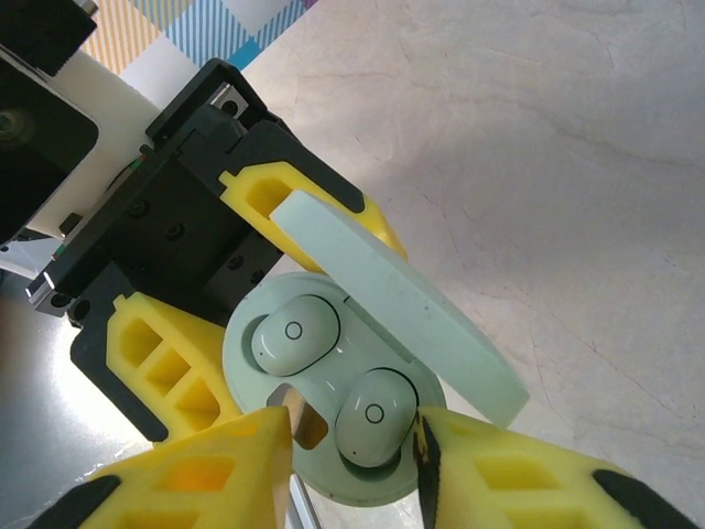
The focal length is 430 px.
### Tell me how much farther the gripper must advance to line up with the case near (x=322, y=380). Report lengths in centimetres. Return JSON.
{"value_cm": 0.8}

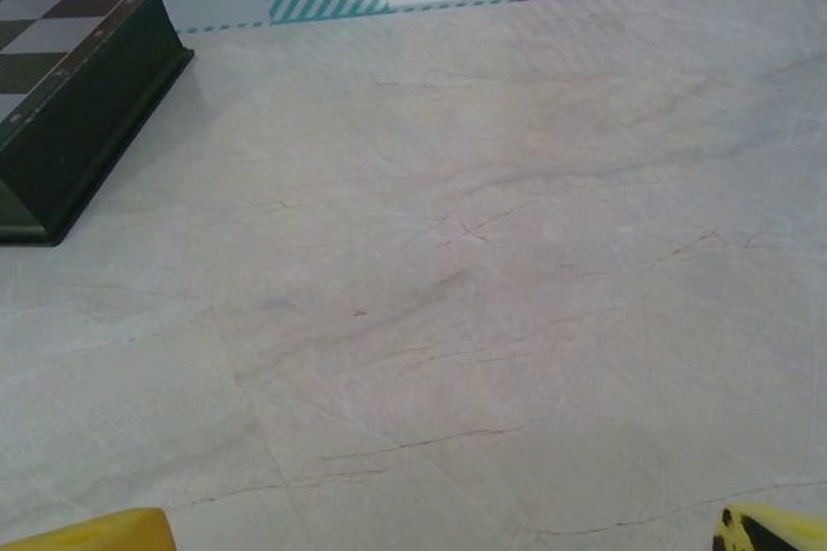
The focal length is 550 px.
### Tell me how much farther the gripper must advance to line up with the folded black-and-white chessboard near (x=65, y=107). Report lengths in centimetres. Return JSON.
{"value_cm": 20.3}

